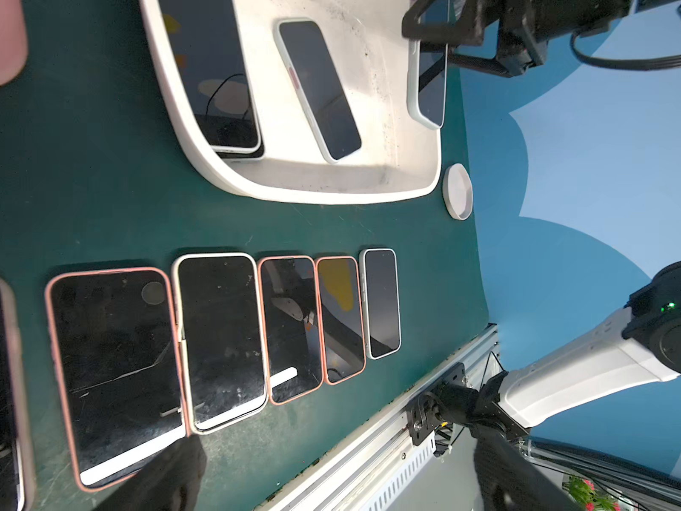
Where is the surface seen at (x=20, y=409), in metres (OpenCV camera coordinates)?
(-0.207, 0.093, 0.179)

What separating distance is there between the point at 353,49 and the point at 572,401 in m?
0.514

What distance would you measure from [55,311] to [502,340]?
2.654 feet

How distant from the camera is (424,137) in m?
0.422

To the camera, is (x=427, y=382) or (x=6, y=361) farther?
(x=427, y=382)

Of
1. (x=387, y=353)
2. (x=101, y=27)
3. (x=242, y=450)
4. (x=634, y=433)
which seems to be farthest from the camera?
(x=634, y=433)

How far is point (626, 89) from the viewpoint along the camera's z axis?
0.515m

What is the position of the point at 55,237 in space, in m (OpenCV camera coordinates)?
(-0.199, -0.012, 0.201)

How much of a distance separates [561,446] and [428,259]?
54.1 centimetres

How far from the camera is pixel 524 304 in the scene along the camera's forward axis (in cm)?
66.4

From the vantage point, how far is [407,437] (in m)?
0.446

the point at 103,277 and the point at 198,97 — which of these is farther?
the point at 198,97

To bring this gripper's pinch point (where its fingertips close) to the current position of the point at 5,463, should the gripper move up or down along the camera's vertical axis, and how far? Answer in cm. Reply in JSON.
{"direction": "down", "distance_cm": 6.6}

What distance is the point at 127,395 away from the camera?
0.702ft

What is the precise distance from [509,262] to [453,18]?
551 mm

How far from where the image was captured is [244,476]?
0.274 meters

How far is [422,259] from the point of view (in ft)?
1.678

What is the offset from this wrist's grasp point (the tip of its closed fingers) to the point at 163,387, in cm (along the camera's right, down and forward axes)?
(-14.6, 4.6, 13.8)

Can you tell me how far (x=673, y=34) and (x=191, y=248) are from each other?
2.529 ft

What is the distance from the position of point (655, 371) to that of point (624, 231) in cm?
38.7

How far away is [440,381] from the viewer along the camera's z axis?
51.2cm

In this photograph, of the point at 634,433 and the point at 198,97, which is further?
the point at 634,433

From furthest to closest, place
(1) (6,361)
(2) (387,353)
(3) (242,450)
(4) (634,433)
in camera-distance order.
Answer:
(4) (634,433) > (2) (387,353) > (3) (242,450) > (1) (6,361)

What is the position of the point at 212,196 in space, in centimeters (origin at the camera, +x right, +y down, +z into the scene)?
(-12.2, -5.2, 27.5)

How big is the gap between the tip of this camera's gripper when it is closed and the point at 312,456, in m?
0.291

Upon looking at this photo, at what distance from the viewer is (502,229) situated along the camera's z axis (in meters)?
0.668

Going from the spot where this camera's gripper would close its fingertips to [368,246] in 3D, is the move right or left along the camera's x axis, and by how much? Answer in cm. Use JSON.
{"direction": "right", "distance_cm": 4.0}
